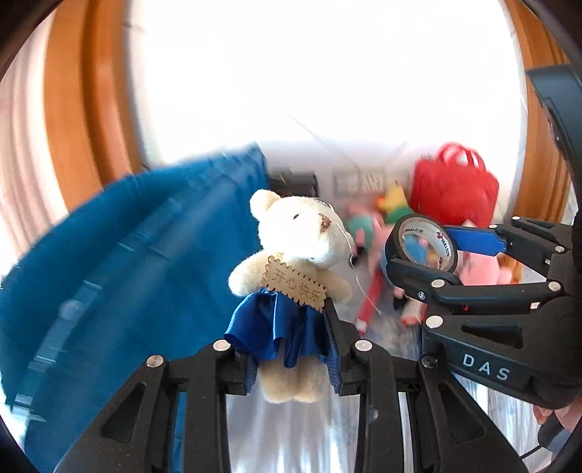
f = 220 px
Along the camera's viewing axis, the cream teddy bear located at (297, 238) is 4 in out.
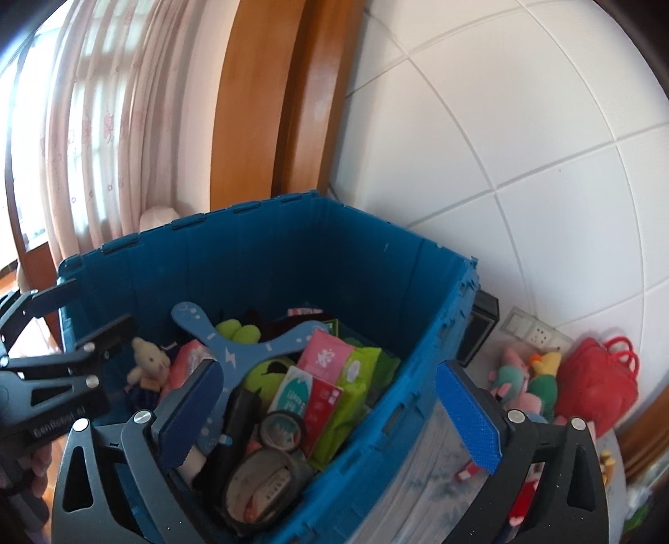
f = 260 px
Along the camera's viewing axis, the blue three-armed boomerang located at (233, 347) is 14 in out.
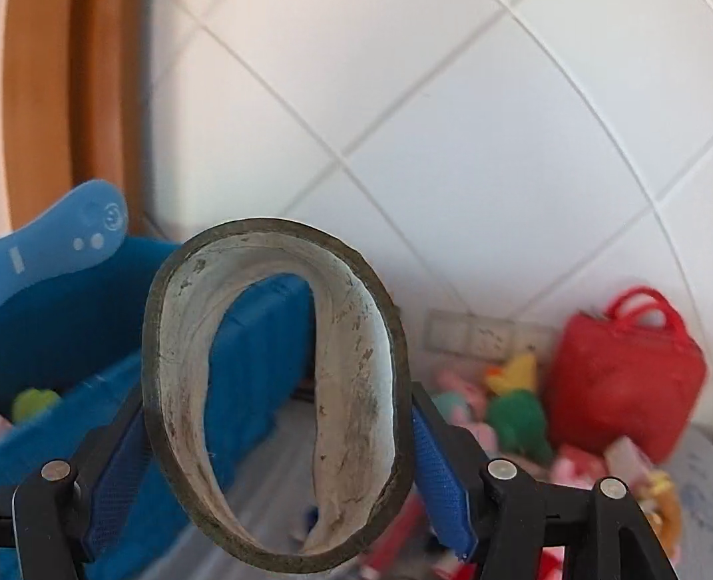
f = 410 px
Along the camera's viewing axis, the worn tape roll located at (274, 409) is 21 in out.
